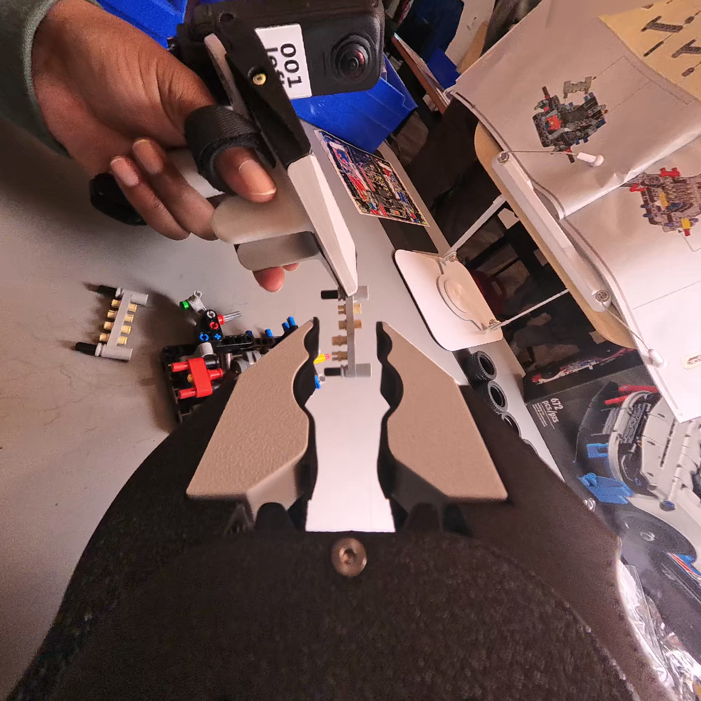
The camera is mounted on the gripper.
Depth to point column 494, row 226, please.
254.6 cm
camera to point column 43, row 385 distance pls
14.7 cm
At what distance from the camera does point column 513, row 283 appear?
218.7 cm
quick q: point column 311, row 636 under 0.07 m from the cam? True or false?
true
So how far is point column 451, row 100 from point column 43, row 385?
210.6 cm
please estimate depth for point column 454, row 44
395.5 cm
